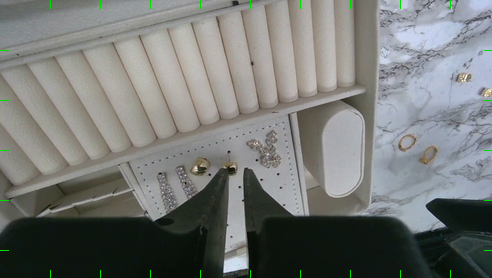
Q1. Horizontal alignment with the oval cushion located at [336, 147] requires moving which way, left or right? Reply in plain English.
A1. The oval cushion located at [336, 147] lies to the gripper's right.

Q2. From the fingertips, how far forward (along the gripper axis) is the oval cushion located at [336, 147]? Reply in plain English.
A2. In the gripper's forward direction, the gap from the tips to the oval cushion located at [336, 147] measures 2 centimetres.

